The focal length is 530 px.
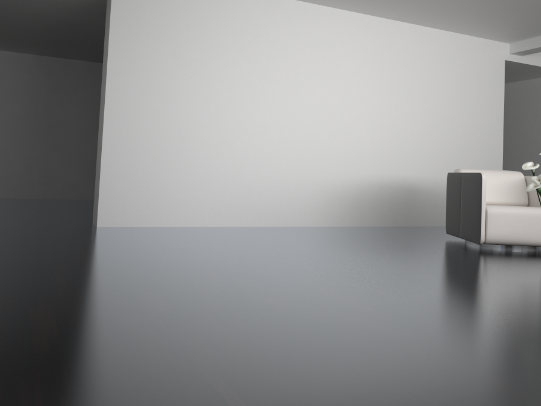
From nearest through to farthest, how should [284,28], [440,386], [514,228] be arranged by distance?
[440,386] → [514,228] → [284,28]

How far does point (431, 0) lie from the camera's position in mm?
5496

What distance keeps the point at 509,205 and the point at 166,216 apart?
319cm

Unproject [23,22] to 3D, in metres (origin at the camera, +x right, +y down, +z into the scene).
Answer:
(-3.00, -2.19, 6.33)

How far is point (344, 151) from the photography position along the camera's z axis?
20.0 ft

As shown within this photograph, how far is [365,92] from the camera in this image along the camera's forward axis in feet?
20.2

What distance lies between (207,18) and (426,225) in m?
3.64

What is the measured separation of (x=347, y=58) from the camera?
19.8ft

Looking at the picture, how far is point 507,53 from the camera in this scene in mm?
7107

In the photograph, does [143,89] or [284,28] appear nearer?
[143,89]

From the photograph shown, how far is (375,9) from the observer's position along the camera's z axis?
5896mm

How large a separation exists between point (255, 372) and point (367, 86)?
5080mm

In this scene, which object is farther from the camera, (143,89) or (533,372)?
(143,89)

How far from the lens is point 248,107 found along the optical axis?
5561 mm

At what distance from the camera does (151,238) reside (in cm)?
440

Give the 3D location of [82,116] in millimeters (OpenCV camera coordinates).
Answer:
(-3073, -1417, 8634)

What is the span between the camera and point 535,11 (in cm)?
569

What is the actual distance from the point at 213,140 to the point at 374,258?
7.52 ft

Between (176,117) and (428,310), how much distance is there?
3524 mm

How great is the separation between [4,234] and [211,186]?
1955mm

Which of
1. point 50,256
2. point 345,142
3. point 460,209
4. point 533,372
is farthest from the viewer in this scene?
point 345,142

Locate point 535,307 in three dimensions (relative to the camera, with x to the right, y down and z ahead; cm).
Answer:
(125, 49, 256)

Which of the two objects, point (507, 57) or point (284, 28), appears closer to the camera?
point (284, 28)
